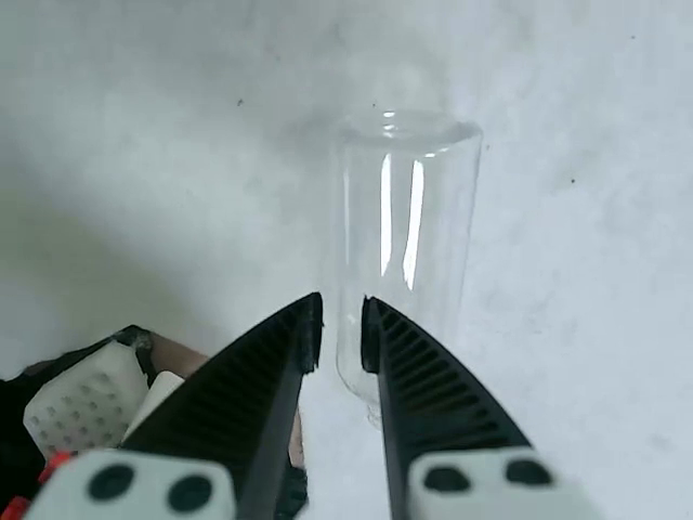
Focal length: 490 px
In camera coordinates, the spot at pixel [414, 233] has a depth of 0.178 metres.
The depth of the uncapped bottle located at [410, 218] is 0.175 metres.
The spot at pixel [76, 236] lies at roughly 0.182 metres from the camera.
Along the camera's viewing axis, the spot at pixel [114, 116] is 0.162 metres out.
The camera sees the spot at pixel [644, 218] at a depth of 0.173 metres.
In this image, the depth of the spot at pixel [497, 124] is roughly 0.160 metres.
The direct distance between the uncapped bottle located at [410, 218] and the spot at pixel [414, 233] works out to 0.006 metres.
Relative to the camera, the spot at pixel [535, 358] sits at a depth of 0.201 metres.
